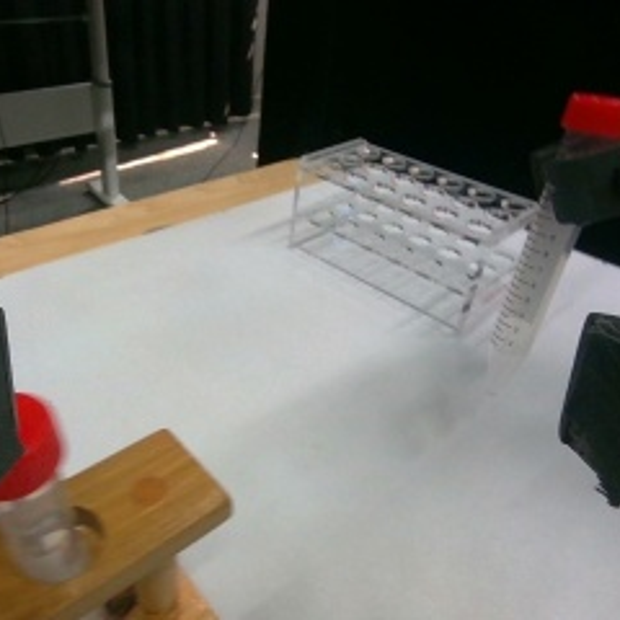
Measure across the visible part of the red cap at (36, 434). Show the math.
Physical size ≈ 2.0 cm
Endpoints: (20, 496), (45, 401)
Apparent size = √((45 − 20)² + (496 − 401)²) = 98 px
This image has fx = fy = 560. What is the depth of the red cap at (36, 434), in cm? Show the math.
Depth = focal length × physical size / apparent size = 560 × 2.0 / 98 = 11.4 cm
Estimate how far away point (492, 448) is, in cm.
29.1
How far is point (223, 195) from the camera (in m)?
0.582
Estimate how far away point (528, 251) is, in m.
0.214
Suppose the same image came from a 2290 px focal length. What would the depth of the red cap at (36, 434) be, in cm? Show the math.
Depth = focal length × physical size / apparent size = 2290 × 2.0 / 98 = 46.7 cm
